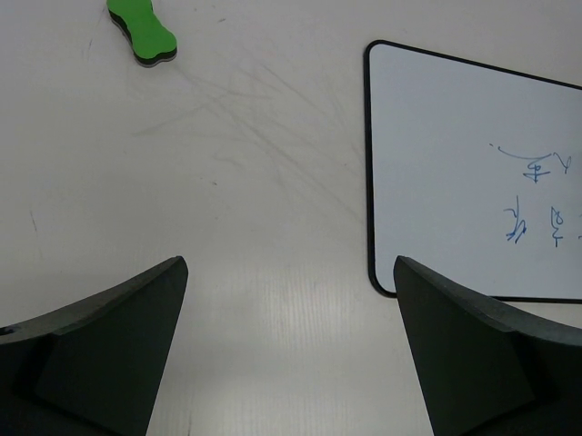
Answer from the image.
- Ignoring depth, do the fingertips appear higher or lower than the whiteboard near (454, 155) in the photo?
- In the photo, the fingertips appear lower than the whiteboard near (454, 155).
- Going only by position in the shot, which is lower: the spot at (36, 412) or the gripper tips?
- In the shot, the spot at (36, 412) appears lower than the gripper tips.
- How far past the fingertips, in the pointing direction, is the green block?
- Something like 0.273 meters.
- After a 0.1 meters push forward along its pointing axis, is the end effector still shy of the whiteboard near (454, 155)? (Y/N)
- Y
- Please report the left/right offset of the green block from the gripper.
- 0.143 meters left, more or less.
